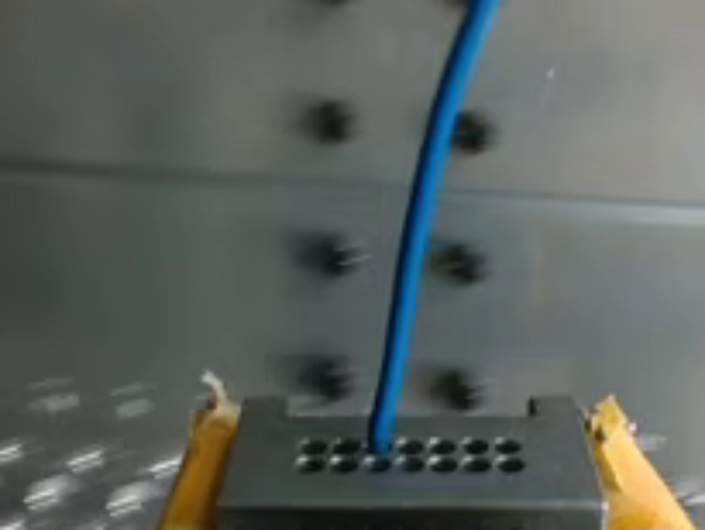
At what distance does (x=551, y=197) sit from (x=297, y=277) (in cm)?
6.0

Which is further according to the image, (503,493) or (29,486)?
(29,486)

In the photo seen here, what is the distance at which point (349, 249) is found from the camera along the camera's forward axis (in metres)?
0.236

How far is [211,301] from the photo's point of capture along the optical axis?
0.790ft

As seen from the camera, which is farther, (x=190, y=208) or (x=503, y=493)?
(x=190, y=208)

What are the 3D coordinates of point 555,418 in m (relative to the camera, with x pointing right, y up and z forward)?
(0.024, -0.018, 0.122)

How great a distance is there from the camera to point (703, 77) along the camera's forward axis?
0.222 metres

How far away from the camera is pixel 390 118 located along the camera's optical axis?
230 mm

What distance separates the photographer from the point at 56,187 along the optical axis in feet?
0.785

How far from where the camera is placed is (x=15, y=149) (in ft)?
0.783

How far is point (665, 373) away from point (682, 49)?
72mm

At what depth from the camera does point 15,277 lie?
24.4 cm

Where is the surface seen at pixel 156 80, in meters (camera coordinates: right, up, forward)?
(-0.043, 0.041, 0.233)

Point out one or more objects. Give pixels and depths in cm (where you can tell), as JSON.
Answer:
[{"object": "blue cable", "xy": [428, 204]}, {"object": "black connector", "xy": [410, 507], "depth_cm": 10.7}]

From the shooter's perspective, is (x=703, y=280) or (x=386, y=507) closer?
(x=386, y=507)

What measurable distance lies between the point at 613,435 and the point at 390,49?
12.5 cm

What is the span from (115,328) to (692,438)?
0.137 m

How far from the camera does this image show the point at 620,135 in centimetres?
22.6
